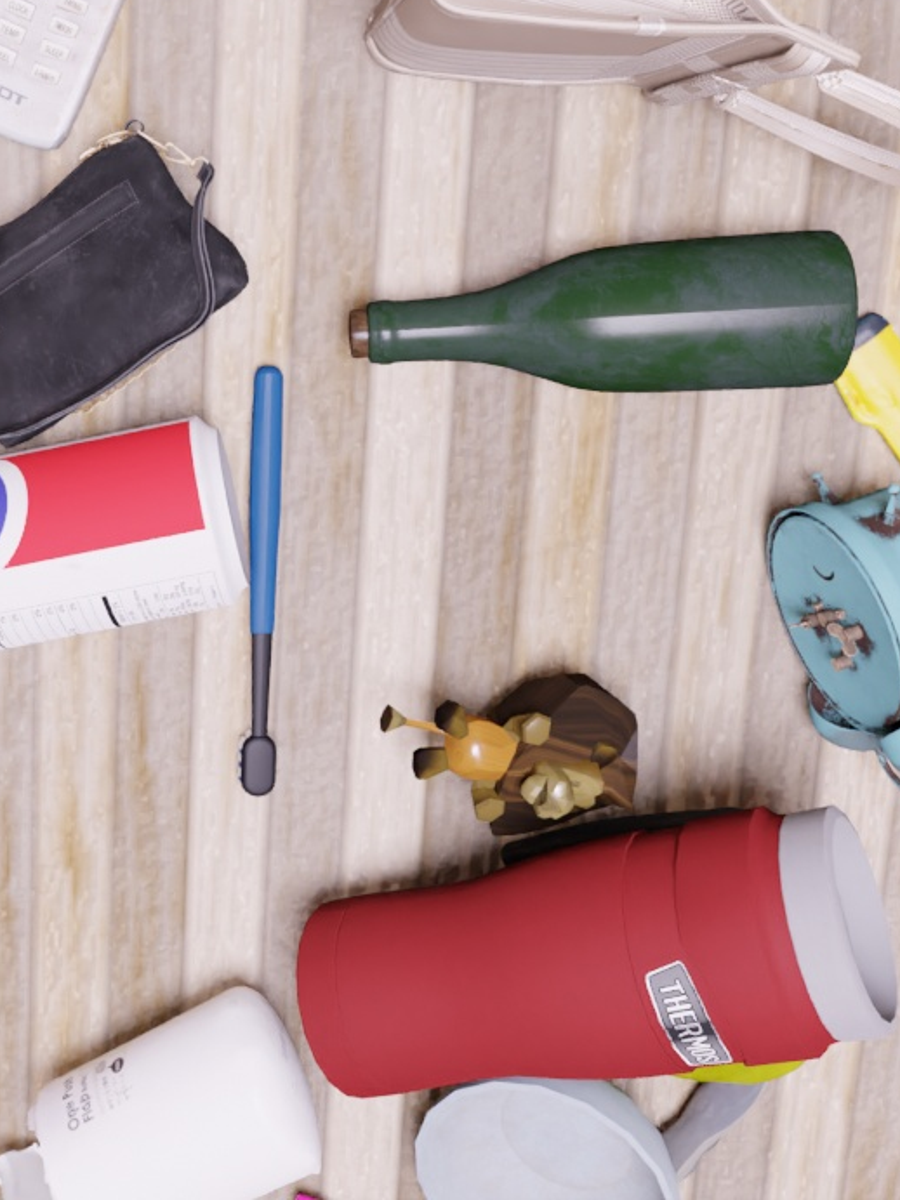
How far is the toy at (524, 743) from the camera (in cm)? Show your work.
Edge pixels: (414, 774), (637, 729)
Real span across the line of sight ≈ 8.6 cm
Span in the image = sqrt((637 - 414)^2 + (774 - 729)^2) = 227 px
Focal length ≈ 1590 px
Distance from the camera = focal length * real span / span in the image = 1590 * 8.6 / 227 = 60.2 cm
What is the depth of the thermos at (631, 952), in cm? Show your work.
Edge pixels: (298, 1016), (886, 917)
Real span across the line of sight ≈ 21.8 cm
Span in the image = sqrt((886 - 298)^2 + (1016 - 917)^2) = 596 px
Distance from the camera = focal length * real span / span in the image = 1590 * 21.8 / 596 = 58.2 cm
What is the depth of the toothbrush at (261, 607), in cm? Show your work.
Edge pixels: (266, 364), (255, 797)
Real span across the line of sight ≈ 16.7 cm
Span in the image = sqrt((266 - 255)^2 + (797 - 364)^2) = 433 px
Distance from the camera = focal length * real span / span in the image = 1590 * 16.7 / 433 = 61.3 cm
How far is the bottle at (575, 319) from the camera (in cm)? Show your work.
Edge pixels: (353, 332), (857, 309)
Real span across the line of sight ≈ 18.1 cm
Span in the image = sqrt((857 - 353)^2 + (332 - 309)^2) = 505 px
Distance from the camera = focal length * real span / span in the image = 1590 * 18.1 / 505 = 57.0 cm
